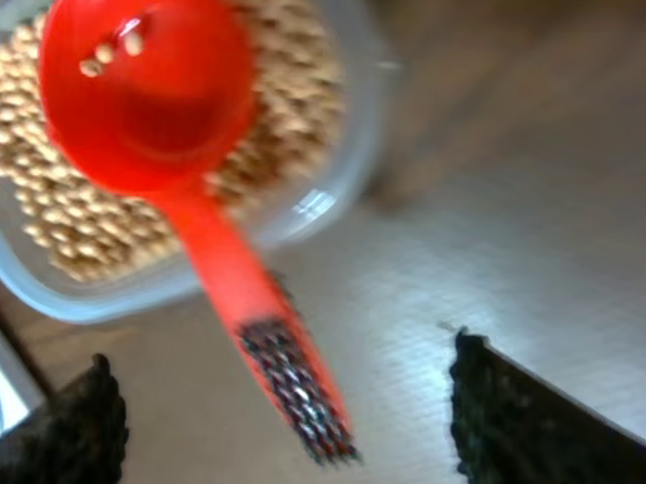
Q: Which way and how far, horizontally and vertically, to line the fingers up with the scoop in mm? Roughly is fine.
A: left: 38 millimetres, then up: 37 millimetres
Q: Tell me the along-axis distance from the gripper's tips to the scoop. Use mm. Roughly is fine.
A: 81 millimetres
